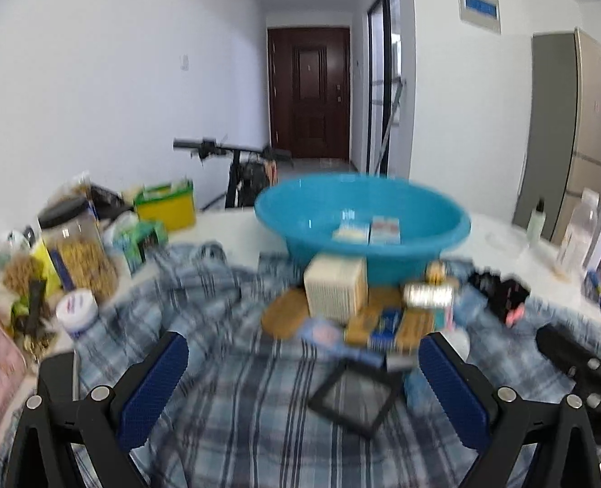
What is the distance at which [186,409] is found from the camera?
22.3 cm

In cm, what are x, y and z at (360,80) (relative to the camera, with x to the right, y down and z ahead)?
(77.1, -212.1, 310.4)

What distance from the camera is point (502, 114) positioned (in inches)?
52.80

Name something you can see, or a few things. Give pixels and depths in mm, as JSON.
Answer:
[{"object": "blue basin", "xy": [363, 224], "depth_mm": 558}, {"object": "cream ribbed box", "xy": [334, 285], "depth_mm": 289}, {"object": "plaid cloth", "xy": [259, 437], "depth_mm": 202}]

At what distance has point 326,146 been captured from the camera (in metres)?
4.137

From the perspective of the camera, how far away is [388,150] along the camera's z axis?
254.8 cm

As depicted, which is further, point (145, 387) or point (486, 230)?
point (486, 230)

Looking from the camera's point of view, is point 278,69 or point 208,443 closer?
point 208,443

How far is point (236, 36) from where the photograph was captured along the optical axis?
6.191 ft

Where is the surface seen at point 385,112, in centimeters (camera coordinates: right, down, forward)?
(81.9, -127.7, 240.0)

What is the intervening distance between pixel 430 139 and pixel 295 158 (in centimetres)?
297.6

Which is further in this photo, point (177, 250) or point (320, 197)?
point (320, 197)

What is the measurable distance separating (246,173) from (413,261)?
1.198m

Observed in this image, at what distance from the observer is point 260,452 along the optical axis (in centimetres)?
18.9

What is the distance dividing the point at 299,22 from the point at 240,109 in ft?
7.465

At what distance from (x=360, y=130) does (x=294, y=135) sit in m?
1.097

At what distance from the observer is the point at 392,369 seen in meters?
0.255

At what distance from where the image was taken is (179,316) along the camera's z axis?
30.0 centimetres
